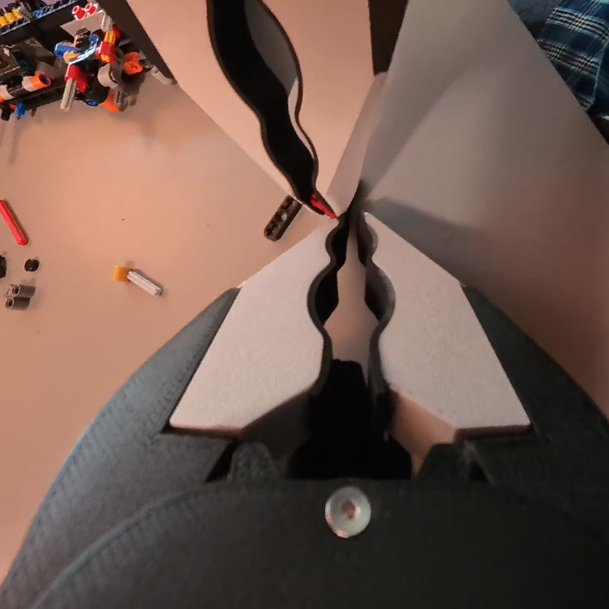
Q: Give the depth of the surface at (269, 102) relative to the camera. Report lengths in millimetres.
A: 102 millimetres from the camera.
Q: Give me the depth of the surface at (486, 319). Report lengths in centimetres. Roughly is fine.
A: Somewhere near 8 centimetres.
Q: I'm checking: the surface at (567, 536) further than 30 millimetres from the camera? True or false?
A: True.
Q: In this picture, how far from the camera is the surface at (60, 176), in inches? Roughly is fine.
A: Its depth is about 10 inches.
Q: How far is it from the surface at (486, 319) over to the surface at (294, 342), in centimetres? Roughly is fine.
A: Somewhere around 4 centimetres.
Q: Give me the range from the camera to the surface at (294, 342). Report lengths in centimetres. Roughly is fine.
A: 8 centimetres from the camera.
